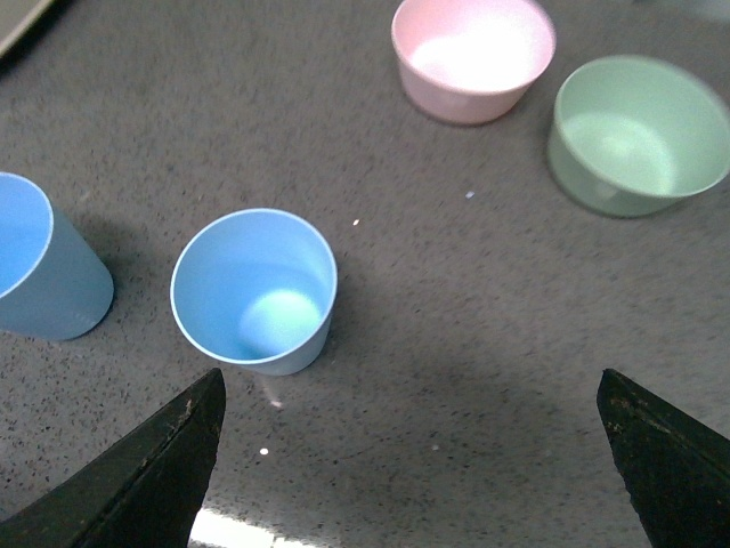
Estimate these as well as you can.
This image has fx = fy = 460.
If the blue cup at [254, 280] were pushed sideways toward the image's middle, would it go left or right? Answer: right
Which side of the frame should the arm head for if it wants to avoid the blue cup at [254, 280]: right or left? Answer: right
